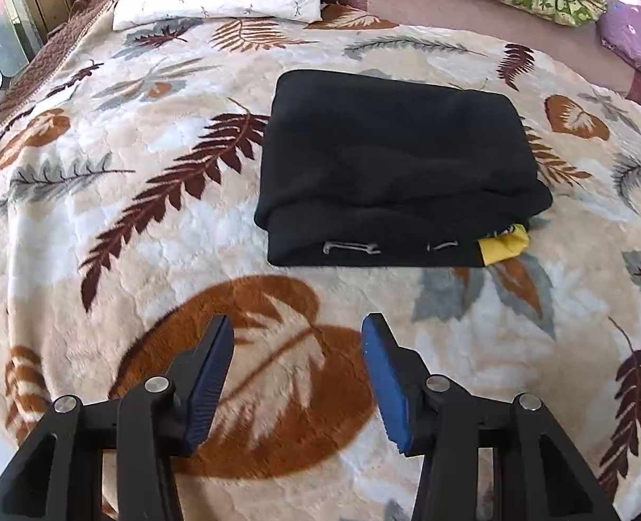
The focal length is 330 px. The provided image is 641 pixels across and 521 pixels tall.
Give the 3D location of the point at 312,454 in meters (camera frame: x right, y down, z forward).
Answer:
(-0.002, 0.096, 0.140)

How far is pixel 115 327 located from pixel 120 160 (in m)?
0.165

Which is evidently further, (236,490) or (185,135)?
(185,135)

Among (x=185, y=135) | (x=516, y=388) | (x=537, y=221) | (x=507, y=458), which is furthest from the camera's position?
(x=185, y=135)

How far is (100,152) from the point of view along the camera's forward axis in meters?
0.249

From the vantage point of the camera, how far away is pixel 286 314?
17.8 cm

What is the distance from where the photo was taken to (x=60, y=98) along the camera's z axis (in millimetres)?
324

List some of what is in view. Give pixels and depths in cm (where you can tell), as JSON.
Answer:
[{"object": "purple cushion", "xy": [640, 34]}, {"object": "leaf-print blanket", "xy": [113, 229], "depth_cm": 19.9}, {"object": "black pants", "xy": [392, 166], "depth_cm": 18.9}]

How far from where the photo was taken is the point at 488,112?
0.194m

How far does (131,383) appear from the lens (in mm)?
145

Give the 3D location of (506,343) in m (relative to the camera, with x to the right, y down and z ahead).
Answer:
(0.115, 0.053, 0.173)

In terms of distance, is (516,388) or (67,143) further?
(67,143)

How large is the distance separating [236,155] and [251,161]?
0.016m

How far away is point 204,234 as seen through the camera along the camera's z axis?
0.666 feet

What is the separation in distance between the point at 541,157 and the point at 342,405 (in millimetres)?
312

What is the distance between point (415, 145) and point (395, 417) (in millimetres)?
174

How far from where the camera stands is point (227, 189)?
0.227 metres

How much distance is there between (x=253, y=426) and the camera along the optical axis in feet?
0.475
